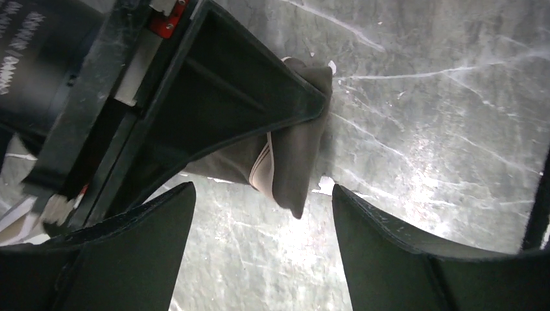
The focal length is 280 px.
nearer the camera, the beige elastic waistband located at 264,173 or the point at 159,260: point at 159,260
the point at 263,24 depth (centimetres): 18.3
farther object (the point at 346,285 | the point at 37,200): point at 346,285
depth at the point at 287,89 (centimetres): 13.9
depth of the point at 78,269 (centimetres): 6.2
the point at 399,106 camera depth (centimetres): 17.8
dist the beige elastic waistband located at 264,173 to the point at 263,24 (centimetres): 9.8
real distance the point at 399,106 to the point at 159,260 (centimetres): 16.0
